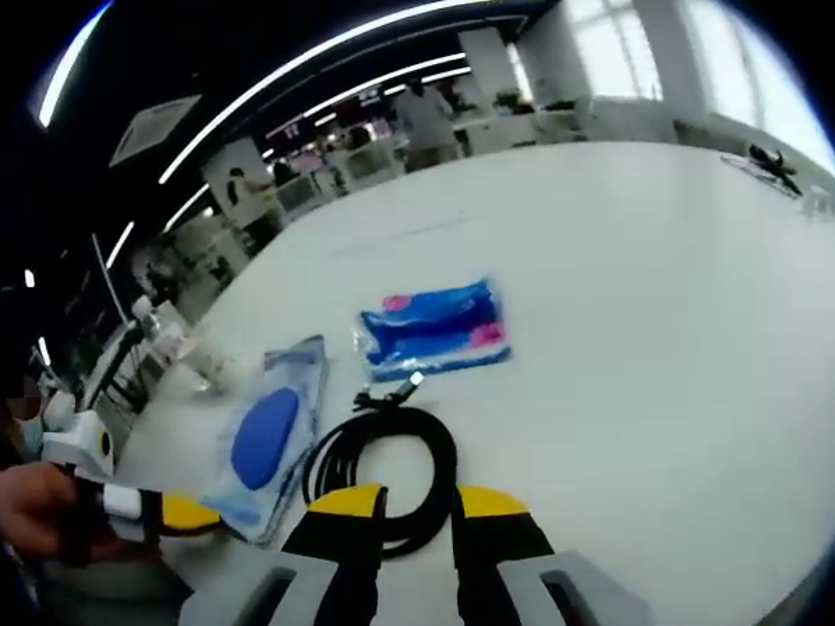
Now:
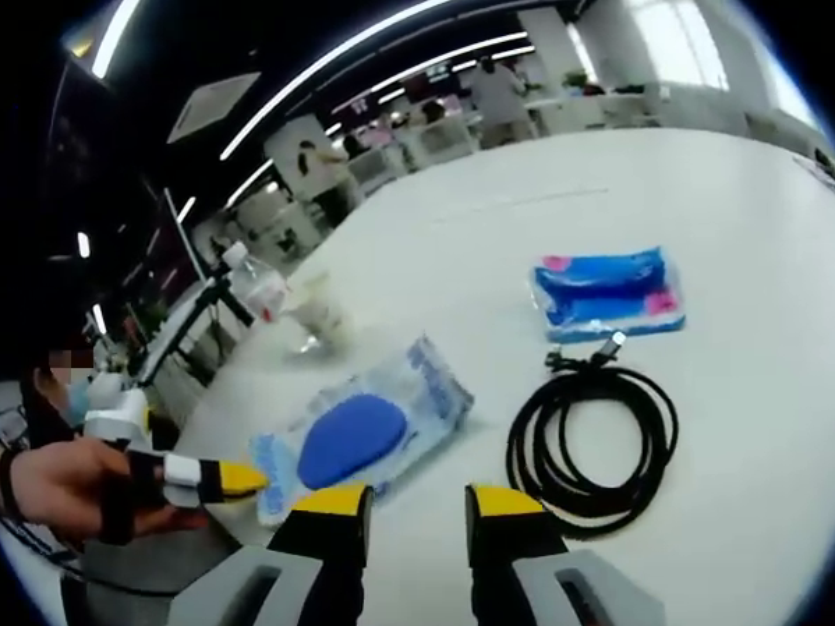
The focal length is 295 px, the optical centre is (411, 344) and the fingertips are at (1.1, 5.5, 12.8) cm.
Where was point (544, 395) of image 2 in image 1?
[342, 434]
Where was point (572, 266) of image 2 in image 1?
[410, 304]
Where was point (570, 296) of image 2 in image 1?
[394, 335]
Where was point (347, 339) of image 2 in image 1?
[232, 380]
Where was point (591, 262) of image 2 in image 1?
[427, 299]
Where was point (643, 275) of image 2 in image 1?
[465, 309]
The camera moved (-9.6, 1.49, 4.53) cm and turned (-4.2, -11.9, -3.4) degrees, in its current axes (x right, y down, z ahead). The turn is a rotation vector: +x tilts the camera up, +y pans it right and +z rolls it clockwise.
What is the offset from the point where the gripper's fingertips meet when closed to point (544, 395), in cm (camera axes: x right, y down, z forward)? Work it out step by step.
In image 1: (342, 434)
Lens distortion: too large to triangulate
Depth by eye ~ 18.7 cm
Right of the camera ~ 9.2 cm
Down from the camera ~ 3.5 cm
From the fingertips = (right, down, depth) - fingertips = (9.2, 3.5, 18.7) - (1.1, 5.5, 12.8) = (8.1, -2.0, 5.9) cm
If I closed now, would that point be between the fingertips? no
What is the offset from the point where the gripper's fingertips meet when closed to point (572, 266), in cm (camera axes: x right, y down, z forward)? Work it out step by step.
In image 1: (410, 304)
Lens distortion: too large to triangulate
Depth by eye ~ 26.0 cm
Right of the camera ~ 16.3 cm
Down from the camera ~ -7.9 cm
From the fingertips = (right, down, depth) - fingertips = (16.3, -7.9, 26.0) - (1.1, 5.5, 12.8) = (15.2, -13.4, 13.2) cm
If I closed now, would that point be between the fingertips? no
